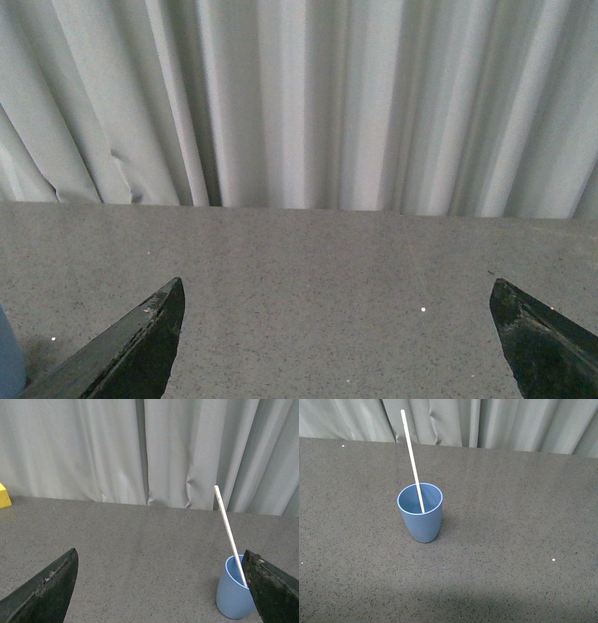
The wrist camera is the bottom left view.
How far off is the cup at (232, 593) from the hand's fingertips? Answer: About 28.3 centimetres.
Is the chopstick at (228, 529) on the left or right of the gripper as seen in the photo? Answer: I'd say right.
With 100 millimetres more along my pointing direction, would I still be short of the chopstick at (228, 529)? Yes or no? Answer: Yes.
